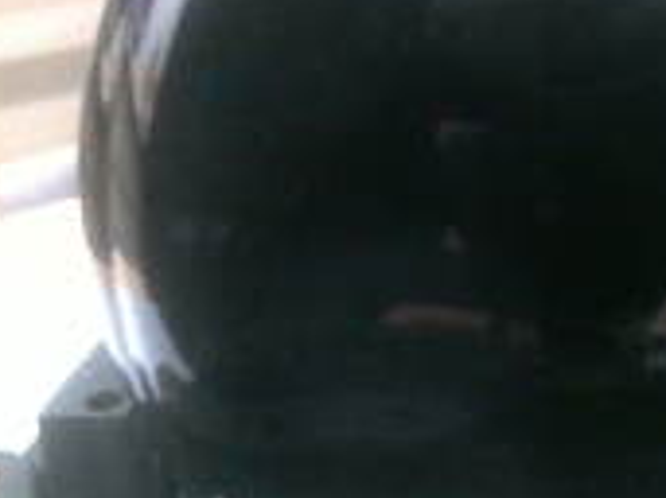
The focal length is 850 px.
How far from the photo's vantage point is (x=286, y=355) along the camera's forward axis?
60 mm

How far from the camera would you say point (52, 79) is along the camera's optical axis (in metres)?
1.484

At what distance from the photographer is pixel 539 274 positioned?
0.051 meters

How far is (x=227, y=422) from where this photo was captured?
2.59 inches

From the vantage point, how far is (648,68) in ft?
0.156

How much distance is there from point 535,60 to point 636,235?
1.2 cm

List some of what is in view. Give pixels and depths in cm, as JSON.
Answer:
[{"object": "glossy black bottle", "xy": [593, 219], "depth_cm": 5.0}]

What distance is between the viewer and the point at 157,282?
0.065 metres

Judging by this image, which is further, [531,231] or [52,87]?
[52,87]

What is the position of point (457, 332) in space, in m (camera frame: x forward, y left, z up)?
(0.054, -0.008, -0.005)

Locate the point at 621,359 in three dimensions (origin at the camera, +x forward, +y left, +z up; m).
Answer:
(0.052, -0.018, -0.007)

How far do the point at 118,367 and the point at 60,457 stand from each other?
0.037 feet

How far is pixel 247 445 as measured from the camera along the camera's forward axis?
2.59 inches

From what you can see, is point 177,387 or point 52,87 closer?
point 177,387

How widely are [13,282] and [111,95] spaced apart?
35.4 centimetres

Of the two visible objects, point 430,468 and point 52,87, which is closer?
point 430,468

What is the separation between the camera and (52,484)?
0.078 meters
